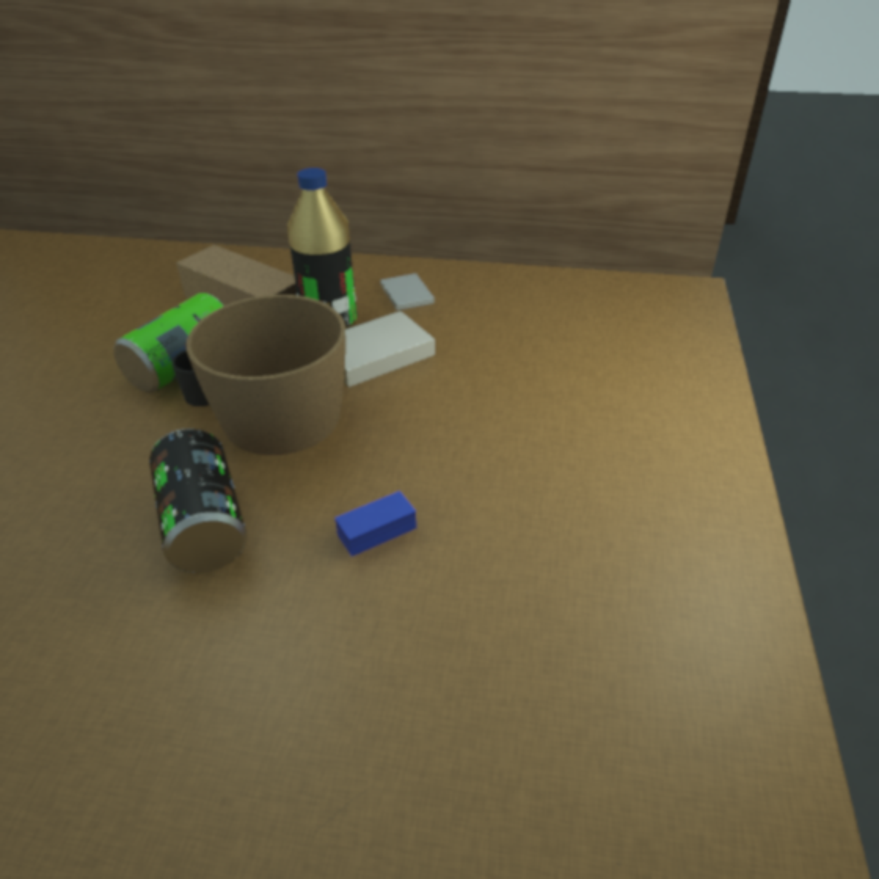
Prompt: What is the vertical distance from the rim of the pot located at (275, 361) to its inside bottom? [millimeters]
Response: 101

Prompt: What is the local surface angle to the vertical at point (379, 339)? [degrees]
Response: 90

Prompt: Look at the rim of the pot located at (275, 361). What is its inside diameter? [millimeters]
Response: 142

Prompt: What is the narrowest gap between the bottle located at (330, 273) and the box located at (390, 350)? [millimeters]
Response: 16

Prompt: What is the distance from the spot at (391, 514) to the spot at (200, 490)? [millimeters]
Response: 160

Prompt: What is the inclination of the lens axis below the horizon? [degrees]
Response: 40

